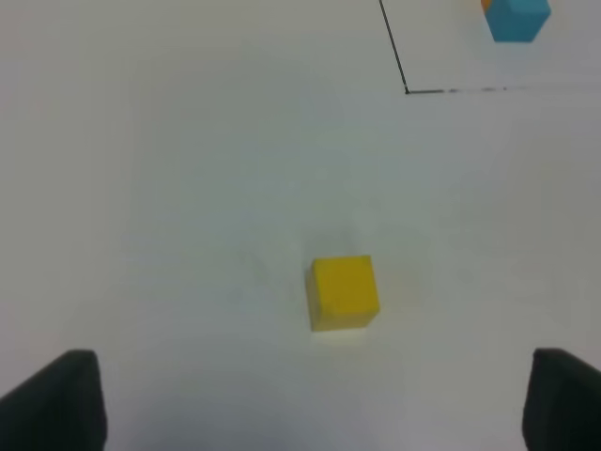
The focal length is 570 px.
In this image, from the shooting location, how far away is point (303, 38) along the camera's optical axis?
513 millimetres

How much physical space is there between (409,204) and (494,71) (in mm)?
168

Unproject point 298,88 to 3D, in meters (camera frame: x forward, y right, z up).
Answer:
(0.485, -0.006, 0.119)

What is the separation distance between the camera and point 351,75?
0.498 meters

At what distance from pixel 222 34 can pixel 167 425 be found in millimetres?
328

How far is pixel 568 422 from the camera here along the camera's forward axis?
0.332ft

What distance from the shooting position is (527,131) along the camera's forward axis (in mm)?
491

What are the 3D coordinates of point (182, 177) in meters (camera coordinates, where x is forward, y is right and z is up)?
(0.434, -0.094, 0.040)

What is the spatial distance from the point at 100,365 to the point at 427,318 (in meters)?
0.222

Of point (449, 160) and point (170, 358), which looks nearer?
point (170, 358)

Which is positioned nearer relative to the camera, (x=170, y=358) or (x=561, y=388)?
(x=561, y=388)

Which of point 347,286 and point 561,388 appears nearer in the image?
point 561,388

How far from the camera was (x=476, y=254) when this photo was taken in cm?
43.3

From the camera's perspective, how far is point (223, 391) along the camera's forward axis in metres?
0.368

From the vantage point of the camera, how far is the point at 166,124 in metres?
0.454

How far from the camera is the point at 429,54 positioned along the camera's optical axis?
520mm

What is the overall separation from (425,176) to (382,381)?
170 mm

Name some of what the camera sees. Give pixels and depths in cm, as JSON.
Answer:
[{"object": "yellow block", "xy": [343, 292], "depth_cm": 36.7}]
